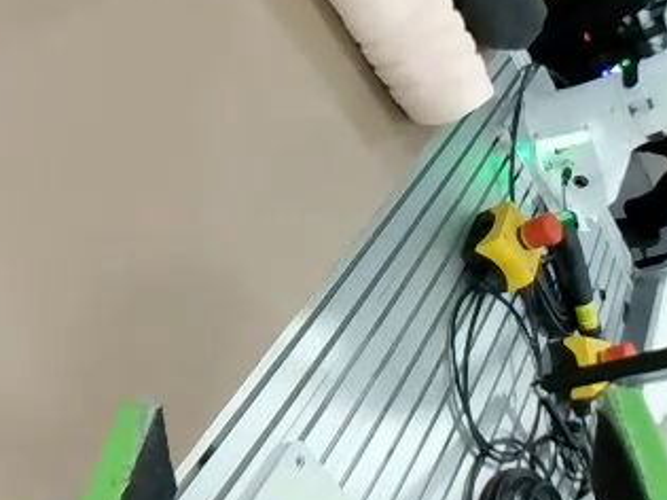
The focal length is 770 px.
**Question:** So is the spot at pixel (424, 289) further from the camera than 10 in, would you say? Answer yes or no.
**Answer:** yes

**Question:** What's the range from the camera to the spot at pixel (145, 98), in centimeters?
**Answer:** 40.2 cm

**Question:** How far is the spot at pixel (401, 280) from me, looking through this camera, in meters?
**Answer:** 0.773 m

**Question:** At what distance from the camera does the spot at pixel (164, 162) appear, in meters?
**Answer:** 0.404 m

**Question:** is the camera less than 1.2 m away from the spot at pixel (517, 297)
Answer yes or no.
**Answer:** yes

